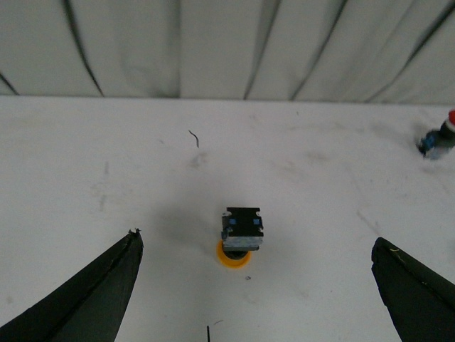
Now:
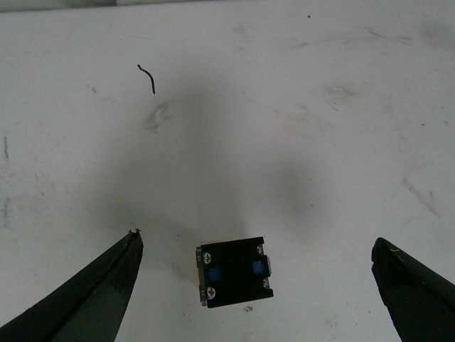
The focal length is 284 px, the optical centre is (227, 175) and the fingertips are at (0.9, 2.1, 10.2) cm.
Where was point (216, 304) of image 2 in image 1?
[232, 234]
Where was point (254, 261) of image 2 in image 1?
[254, 219]
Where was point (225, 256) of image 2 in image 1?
[239, 213]
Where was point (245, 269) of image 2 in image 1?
[249, 221]
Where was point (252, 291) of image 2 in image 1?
[252, 231]
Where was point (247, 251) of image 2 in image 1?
[250, 213]
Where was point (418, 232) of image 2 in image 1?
[367, 246]
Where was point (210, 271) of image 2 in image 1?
[230, 220]
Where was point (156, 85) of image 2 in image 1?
[199, 143]
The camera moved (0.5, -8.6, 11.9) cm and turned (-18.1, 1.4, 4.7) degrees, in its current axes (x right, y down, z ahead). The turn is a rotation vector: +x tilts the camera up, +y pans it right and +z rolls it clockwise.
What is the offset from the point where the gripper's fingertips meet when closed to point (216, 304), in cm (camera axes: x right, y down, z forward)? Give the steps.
Same point in image 1: (232, 234)
Lens distortion: small
Without the rotation = (232, 234) rotated by (18.1, -1.4, -4.7) degrees = (226, 143)
Disparity in y = 143 - 304 = -161 px
Pixels from centre = 143 - 175 = -32 px
Depth = (focal length * move down - pixels from centre * move ahead) / disparity = (284 * (-8.6) - (-32) * 11.9) / (-161) = (-2442.4 - (-380.8)) / (-161) = -2061.6 / (-161) = 12.8 cm
Right of the camera = (x - centre x) * depth / focal length = (216 - 227) * 12.8 / 284 = -0.5 cm
Down from the camera = (y - centre y) * depth / focal length = (304 - 175) * 12.8 / 284 = 5.8 cm
From the fingertips = (right, down, depth) - fingertips = (-0.5, 5.8, 12.8) - (0.9, 2.1, 10.2) = (-1.4, 3.7, 2.6) cm
Would the fingertips close on that exact spot? no
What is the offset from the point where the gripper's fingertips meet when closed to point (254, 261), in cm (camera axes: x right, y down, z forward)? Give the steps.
Same point in image 1: (254, 219)
Lens distortion: small
Without the rotation = (254, 219) rotated by (18.1, -1.4, -4.7) degrees = (247, 127)
Disparity in y = 127 - 261 = -134 px
Pixels from centre = 127 - 175 = -48 px
Depth = (focal length * move down - pixels from centre * move ahead) / disparity = (284 * (-8.6) - (-48) * 11.9) / (-134) = (-2442.4 - (-571.2)) / (-134) = -1871.2 / (-134) = 14.0 cm
Right of the camera = (x - centre x) * depth / focal length = (254 - 227) * 14.0 / 284 = 1.3 cm
Down from the camera = (y - centre y) * depth / focal length = (261 - 175) * 14.0 / 284 = 4.2 cm
From the fingertips = (right, down, depth) - fingertips = (1.3, 4.2, 14.0) - (0.9, 2.1, 10.2) = (0.4, 2.1, 3.8) cm
Would the fingertips close on that exact spot? no
